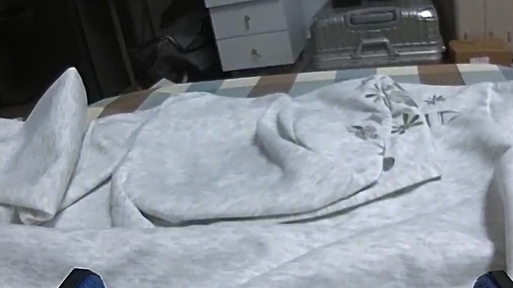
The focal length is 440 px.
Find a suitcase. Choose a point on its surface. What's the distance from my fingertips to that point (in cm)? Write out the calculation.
Where the fingertips would meet: at (295, 265), depth ≈ 12.9 cm
Suitcase: at (378, 33), depth ≈ 140.1 cm
Forward = object depth - fingertip depth = 140.1 - 12.9 = 127.2 cm
Right of the fingertips ≈ 28.3 cm
Down from the fingertips ≈ -40.1 cm
Straight-line distance = √(forward² + right² + down²) = √(127.2² + 28.3² + (-40.1)²) = 136.3 cm
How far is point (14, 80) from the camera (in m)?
2.00
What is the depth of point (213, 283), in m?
0.23
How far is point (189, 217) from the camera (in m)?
0.30
